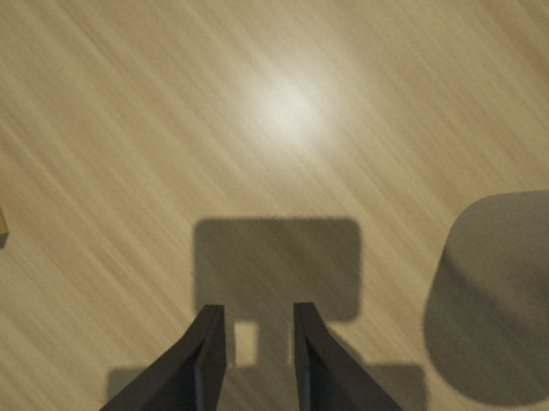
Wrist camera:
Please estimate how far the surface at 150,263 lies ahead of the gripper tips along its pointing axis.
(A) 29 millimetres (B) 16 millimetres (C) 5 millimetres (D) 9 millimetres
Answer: (A)
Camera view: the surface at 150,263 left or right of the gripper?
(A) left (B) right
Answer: (A)
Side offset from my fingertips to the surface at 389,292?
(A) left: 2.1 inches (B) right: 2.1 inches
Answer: (B)
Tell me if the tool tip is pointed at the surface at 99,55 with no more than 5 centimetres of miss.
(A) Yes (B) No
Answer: (B)
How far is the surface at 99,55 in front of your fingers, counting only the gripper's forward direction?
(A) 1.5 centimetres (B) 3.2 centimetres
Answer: (B)
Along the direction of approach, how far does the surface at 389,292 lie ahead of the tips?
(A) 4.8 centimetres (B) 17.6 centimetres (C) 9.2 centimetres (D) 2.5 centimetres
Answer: (D)
